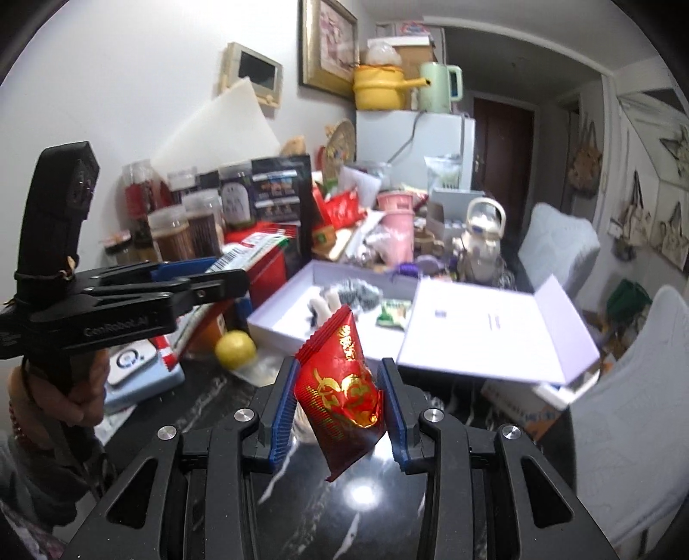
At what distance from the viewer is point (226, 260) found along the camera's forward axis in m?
0.194

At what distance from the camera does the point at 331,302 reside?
42.0 cm

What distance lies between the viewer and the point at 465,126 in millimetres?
819

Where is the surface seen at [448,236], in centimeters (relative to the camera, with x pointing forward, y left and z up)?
(63.0, -28.2, 14.6)

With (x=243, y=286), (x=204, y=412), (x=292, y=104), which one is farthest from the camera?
(x=292, y=104)

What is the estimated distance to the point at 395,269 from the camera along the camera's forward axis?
0.487 metres

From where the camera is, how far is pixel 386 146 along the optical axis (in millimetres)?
986

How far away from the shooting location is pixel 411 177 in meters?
1.012

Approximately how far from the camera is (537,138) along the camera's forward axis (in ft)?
7.758

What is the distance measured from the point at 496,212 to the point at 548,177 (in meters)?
3.183

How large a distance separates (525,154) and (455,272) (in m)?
3.652

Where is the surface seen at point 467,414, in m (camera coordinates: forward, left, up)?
(0.291, -0.167, -0.157)

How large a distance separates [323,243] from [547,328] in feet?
1.451

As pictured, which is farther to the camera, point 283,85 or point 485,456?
point 283,85

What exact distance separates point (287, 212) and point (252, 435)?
0.479 metres

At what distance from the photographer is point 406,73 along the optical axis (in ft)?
2.757

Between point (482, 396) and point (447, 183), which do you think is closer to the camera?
point (482, 396)
